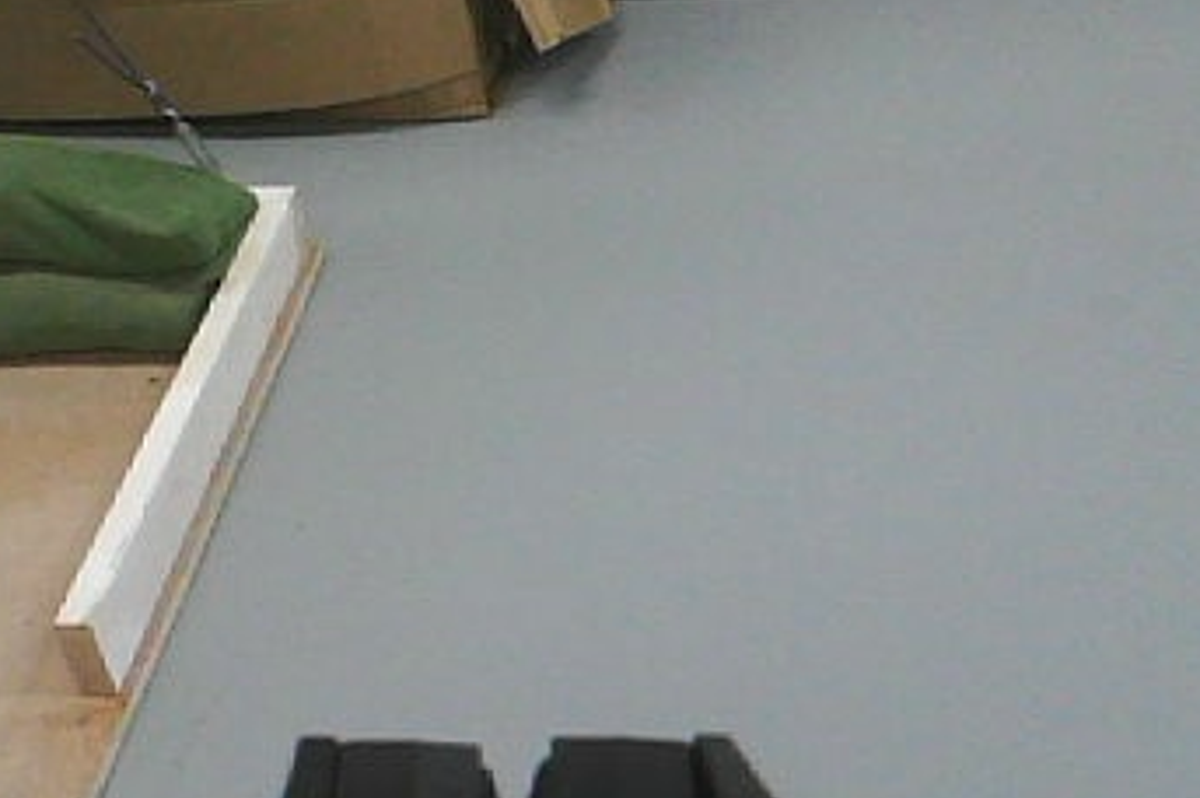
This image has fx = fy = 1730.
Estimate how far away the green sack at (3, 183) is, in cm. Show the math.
Actual size ~ 12.5 cm
Endpoints: (2, 261), (5, 139)
Size in pixels = sqrt((5 - 2)**2 + (261 - 139)**2) = 122 px
Depth = focal length * actual size / size in pixels = 1730 * 12.5 / 122 = 177.3 cm
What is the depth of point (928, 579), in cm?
139.5
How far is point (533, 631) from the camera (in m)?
1.400
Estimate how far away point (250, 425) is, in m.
1.662
